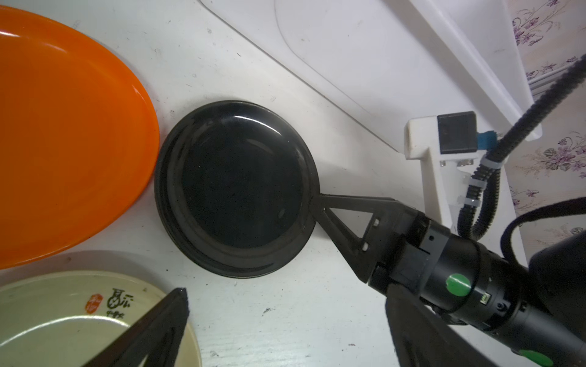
- the orange plate at (80, 130) offset above or below gripper aim (wrist camera): up by 5.3 centimetres
- tool-frame move to the cream plate at (66, 312): left by 12.8 centimetres, down by 2.8 centimetres, forward by 1.1 centimetres
- the orange plate at (80, 130) side relative to gripper (left/right): left
- the orange plate at (80, 130) approach depth from the fingertips: 7.8 centimetres
- end effector tip to the black plate at (236, 184) distance: 11.7 centimetres
